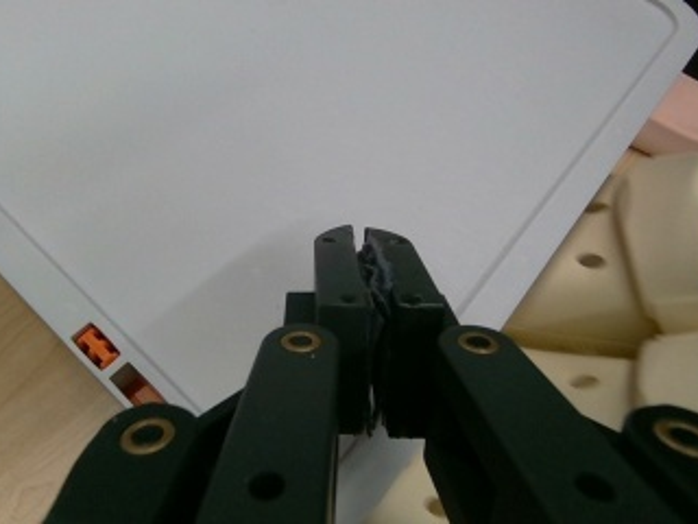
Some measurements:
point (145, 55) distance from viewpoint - 171 millimetres
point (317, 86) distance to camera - 181 millimetres
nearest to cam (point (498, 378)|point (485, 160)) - point (498, 378)
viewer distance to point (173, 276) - 138 millimetres
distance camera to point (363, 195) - 164 millimetres
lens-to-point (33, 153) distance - 145 millimetres
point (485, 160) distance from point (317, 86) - 69 millimetres
